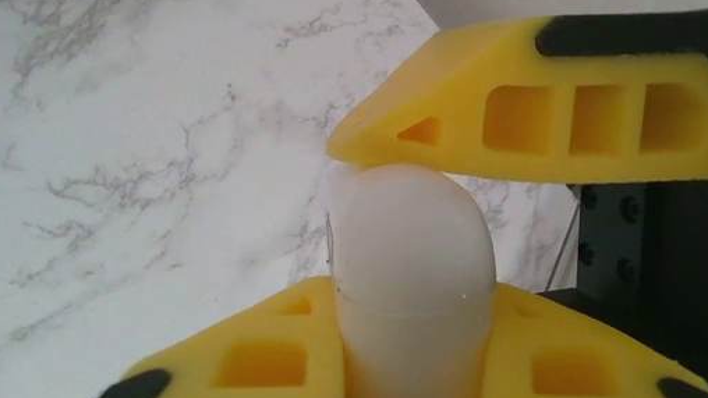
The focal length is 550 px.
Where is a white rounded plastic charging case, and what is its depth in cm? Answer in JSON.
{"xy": [407, 316], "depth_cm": 6.2}
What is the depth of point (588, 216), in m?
0.15
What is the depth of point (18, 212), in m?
0.31
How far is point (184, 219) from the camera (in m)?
0.36
